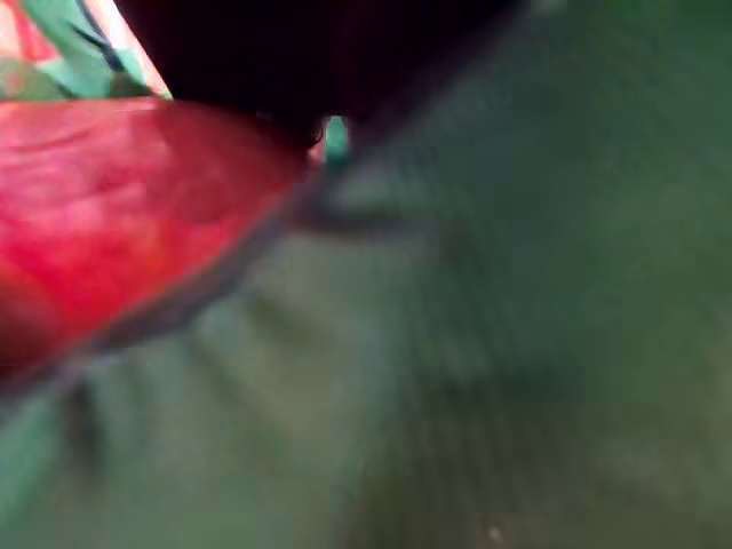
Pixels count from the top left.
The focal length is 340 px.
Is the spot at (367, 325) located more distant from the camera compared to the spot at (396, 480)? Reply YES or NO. YES
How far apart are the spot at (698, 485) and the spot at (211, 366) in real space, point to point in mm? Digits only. 87
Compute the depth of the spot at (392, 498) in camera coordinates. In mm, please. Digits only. 62
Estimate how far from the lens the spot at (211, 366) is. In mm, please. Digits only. 67
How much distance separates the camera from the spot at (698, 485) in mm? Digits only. 55
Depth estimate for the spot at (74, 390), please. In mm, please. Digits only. 60
